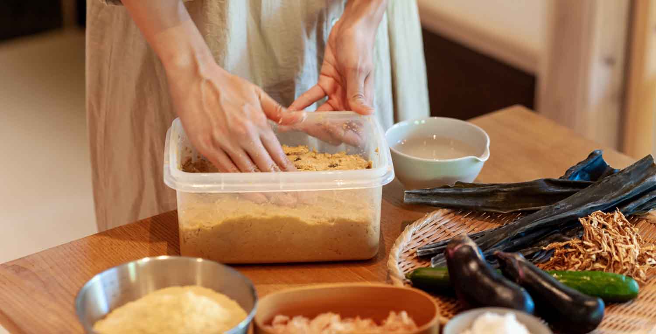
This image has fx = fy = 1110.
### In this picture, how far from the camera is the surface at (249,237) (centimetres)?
113.8

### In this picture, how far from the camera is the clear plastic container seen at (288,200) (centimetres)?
112.4

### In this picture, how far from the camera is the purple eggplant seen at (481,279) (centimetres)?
102.1

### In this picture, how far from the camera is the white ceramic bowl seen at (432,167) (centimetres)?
125.2

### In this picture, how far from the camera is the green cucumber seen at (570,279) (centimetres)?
106.7

